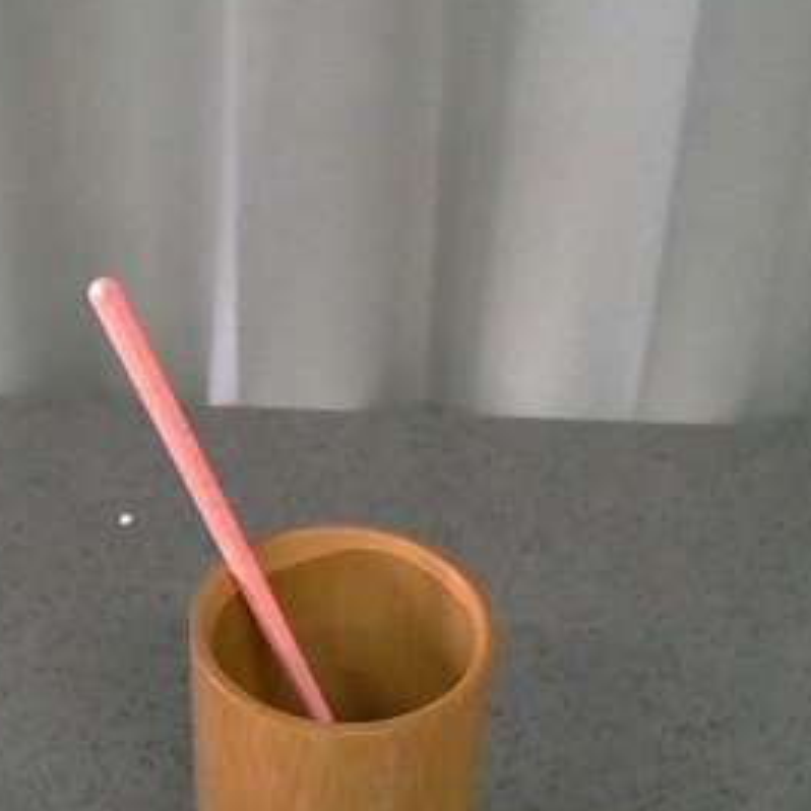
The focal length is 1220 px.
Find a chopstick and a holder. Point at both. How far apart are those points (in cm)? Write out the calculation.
Chopstick: at (205, 489), depth ≈ 33.3 cm
Holder: at (336, 794), depth ≈ 30.1 cm
Difference across the image ≈ 7.9 cm
Depth difference = 33.3 - 30.1 = 3.2 cm
Distance = √(difference across the image² + depth difference²) = √(7.9² + 3.2²) = 8.5 cm
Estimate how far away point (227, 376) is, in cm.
64.7
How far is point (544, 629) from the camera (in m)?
0.504
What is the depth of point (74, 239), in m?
0.635
